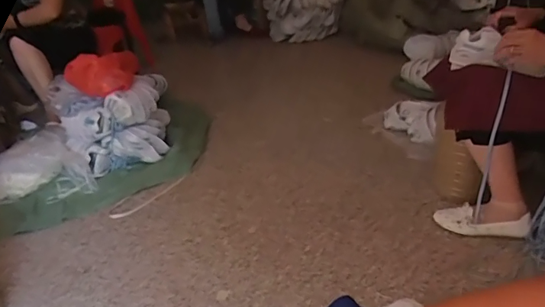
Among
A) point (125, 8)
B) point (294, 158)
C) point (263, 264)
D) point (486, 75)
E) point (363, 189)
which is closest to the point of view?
point (486, 75)

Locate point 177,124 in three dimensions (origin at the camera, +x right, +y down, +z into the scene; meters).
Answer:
(-0.393, -0.121, 1.824)

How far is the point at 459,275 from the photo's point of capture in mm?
1067

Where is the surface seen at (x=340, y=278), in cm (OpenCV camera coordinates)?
(16.9, 31.2, 110.3)

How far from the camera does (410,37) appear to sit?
6.630 feet

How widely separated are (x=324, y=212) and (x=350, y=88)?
682 millimetres

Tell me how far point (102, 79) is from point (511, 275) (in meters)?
1.340

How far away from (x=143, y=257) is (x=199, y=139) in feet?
2.161

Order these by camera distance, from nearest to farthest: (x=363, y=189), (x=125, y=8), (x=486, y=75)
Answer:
(x=486, y=75) → (x=363, y=189) → (x=125, y=8)

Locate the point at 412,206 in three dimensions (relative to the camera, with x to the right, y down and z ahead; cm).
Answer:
(40.1, 15.2, 126.3)

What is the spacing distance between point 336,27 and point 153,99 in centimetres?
131.4

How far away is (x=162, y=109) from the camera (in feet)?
6.043

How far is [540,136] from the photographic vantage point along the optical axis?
1.027m

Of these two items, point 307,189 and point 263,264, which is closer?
point 263,264

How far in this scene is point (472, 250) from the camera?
3.741 ft

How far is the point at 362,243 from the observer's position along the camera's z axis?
1187mm

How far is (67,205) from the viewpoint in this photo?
4.794 ft

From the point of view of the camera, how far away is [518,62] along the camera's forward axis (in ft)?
3.114

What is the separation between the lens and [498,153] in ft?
3.459

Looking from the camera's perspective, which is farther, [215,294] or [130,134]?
[130,134]

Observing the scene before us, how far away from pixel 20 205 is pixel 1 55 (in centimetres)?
91.9

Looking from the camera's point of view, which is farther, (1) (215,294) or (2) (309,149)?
(2) (309,149)

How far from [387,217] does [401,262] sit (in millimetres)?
151
